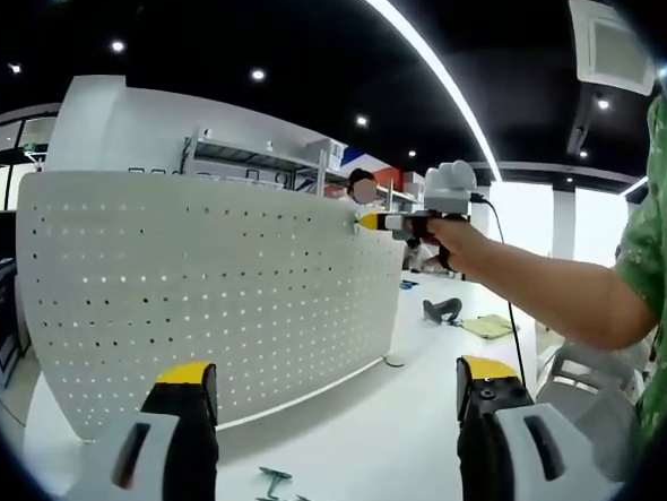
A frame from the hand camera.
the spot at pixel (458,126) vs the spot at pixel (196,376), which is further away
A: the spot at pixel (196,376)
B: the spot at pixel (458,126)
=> B
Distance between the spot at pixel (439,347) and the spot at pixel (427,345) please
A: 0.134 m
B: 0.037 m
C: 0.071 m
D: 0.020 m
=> B
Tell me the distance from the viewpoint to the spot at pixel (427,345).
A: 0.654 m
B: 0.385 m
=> A
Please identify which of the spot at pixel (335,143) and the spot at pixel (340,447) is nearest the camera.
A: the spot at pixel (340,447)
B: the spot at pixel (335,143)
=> A
